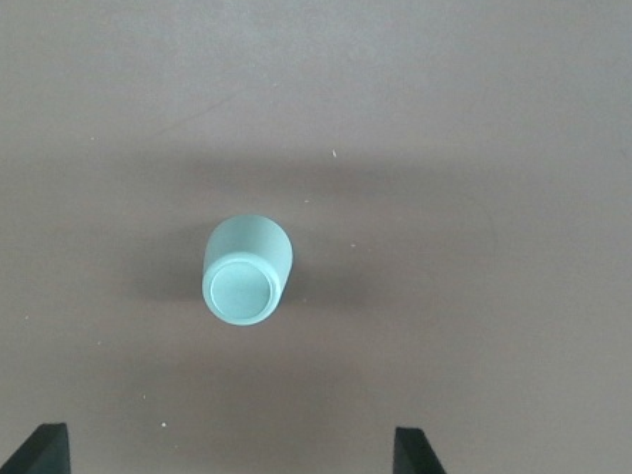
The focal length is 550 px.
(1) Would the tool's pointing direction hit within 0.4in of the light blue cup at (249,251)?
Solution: no
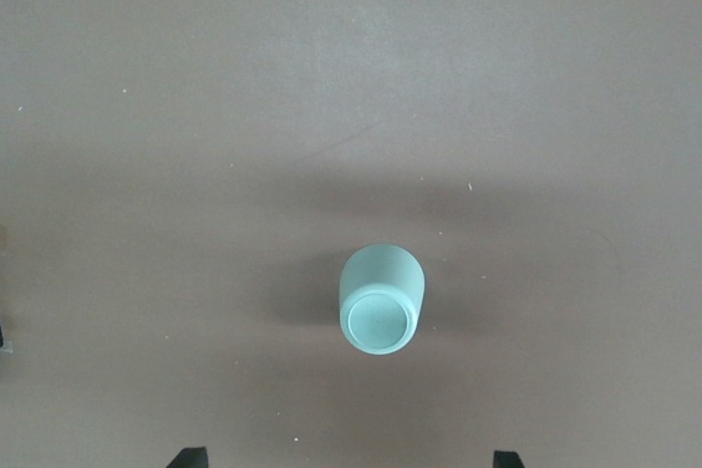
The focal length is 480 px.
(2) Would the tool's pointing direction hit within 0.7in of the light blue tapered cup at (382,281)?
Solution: no
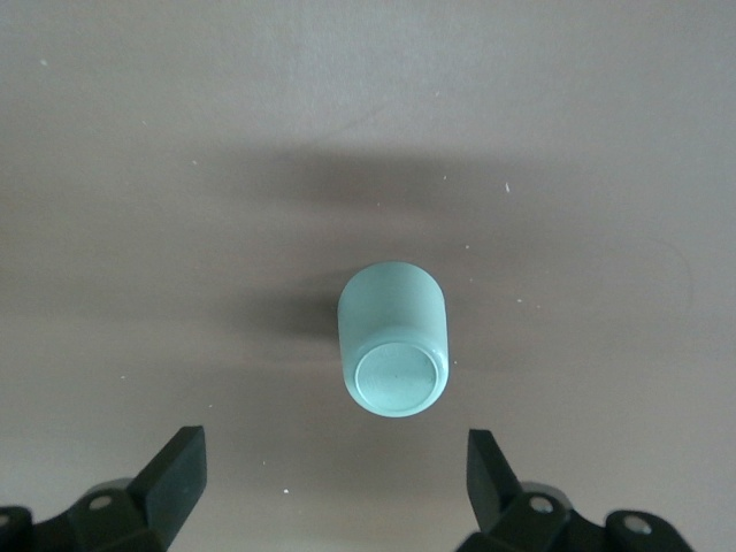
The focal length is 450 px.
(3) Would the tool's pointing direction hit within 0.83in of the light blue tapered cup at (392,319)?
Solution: no
